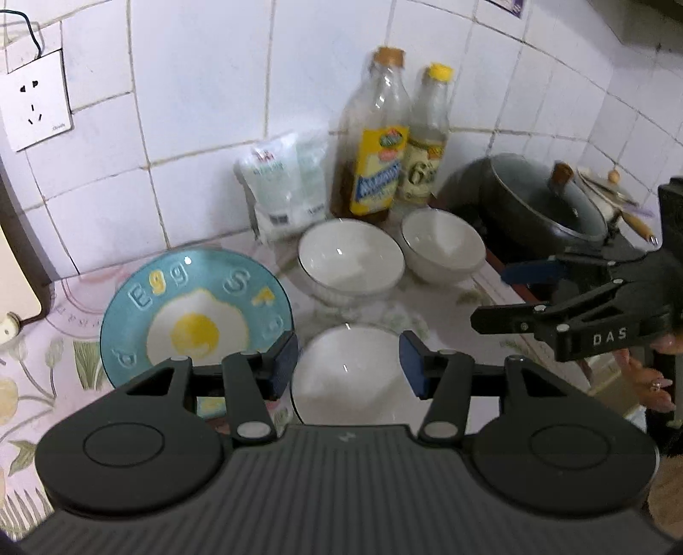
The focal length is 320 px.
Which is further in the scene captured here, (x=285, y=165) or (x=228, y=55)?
(x=285, y=165)

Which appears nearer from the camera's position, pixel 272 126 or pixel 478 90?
pixel 272 126

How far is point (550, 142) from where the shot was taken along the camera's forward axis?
696 mm

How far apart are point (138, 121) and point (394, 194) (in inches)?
14.43

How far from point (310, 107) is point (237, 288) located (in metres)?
0.24

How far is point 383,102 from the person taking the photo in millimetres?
356

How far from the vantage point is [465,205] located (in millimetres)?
686

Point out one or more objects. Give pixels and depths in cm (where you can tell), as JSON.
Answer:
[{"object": "wall socket", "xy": [34, 102]}, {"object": "blue egg-print plate", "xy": [192, 312], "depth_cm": 31.1}, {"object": "lid", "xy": [538, 200], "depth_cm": 43.1}]

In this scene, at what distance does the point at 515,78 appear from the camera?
0.48 m

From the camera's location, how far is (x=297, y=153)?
0.38 meters

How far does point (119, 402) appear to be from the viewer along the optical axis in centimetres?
5.9

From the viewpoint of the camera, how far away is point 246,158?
0.35 metres

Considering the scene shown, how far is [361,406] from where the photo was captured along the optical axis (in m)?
0.29

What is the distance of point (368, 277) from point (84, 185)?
377 mm

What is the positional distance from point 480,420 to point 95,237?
1.687 feet

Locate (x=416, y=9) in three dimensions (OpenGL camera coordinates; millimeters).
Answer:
(94, 342, -316)

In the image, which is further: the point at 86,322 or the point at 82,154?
the point at 86,322

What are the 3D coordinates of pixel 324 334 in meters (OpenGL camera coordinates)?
(-0.023, -0.073, -0.334)
